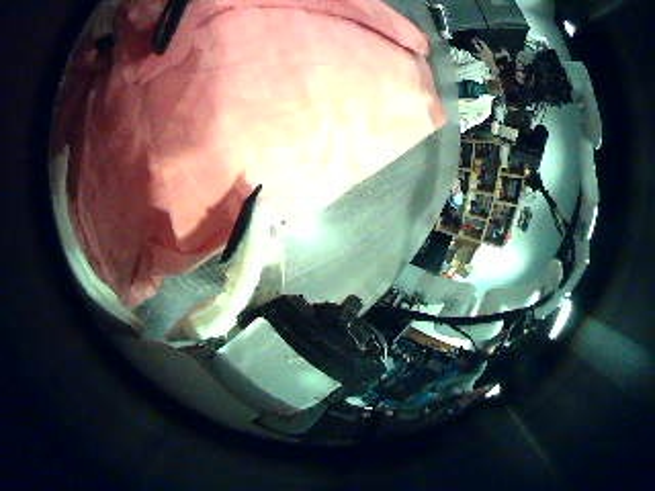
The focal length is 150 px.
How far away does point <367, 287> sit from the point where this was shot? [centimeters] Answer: 21.7 cm
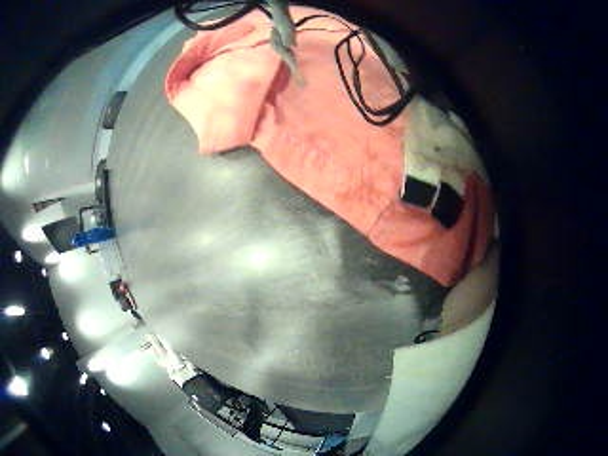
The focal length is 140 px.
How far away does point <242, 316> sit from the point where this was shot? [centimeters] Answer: 15.5 cm
